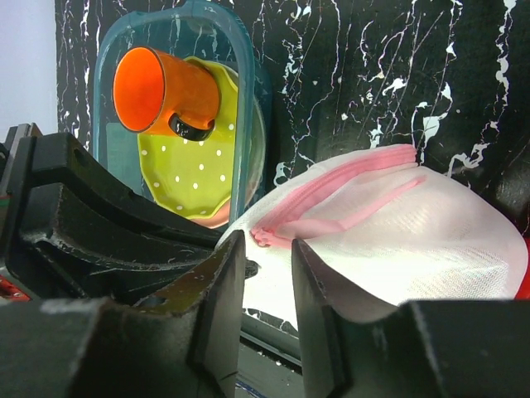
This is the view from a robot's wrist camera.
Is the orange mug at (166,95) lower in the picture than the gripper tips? No.
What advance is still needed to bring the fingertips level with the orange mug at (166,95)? Looks like 198 millimetres.
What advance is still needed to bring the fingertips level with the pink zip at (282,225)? Looks like 13 millimetres.
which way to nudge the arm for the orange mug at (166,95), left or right I'm going with left.
